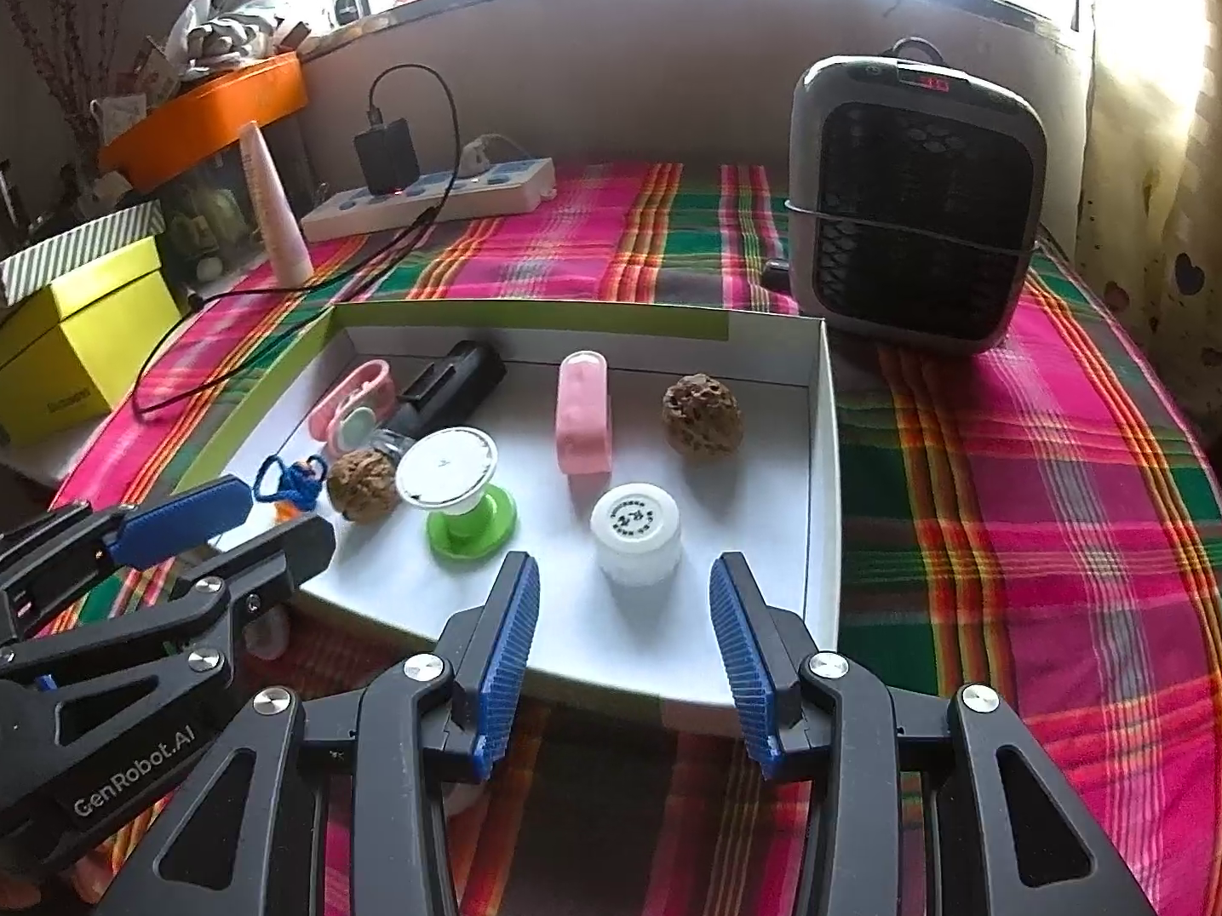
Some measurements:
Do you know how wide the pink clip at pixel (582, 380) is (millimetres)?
approximately 18 mm
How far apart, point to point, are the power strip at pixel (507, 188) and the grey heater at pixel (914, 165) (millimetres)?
approximately 304 mm
